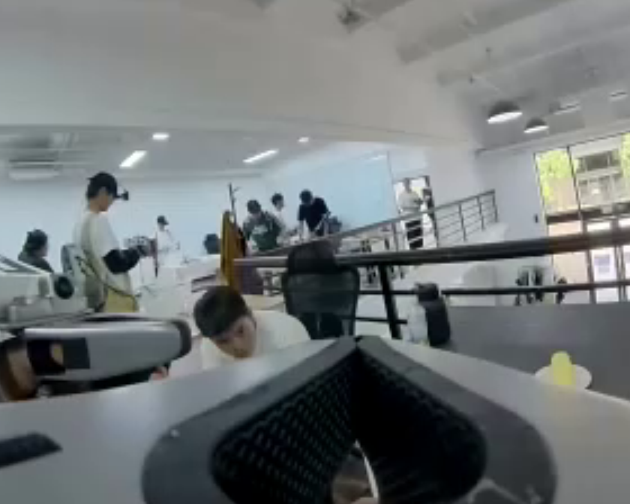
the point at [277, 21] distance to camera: 10.4 feet.
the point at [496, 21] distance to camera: 10.5 feet.
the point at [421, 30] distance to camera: 12.0 feet.
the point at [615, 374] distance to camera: 2.2 feet.
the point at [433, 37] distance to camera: 12.2 feet.
